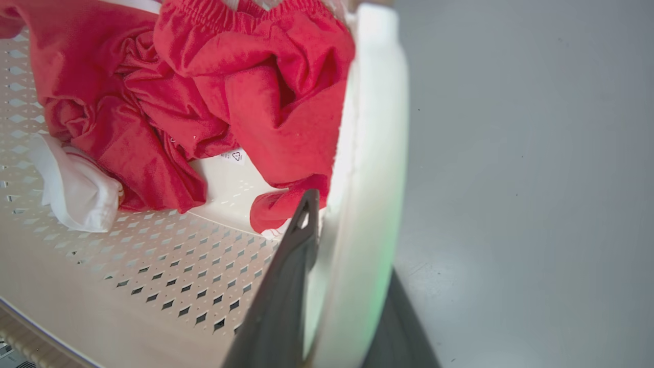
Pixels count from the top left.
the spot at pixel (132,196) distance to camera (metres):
0.24
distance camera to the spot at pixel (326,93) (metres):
0.17
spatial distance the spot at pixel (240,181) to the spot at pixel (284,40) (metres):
0.14
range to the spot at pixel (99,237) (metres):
0.20
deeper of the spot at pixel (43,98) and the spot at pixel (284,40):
spot at pixel (43,98)
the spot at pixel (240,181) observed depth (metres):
0.25
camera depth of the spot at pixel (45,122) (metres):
0.21
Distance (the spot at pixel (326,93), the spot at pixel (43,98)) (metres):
0.25
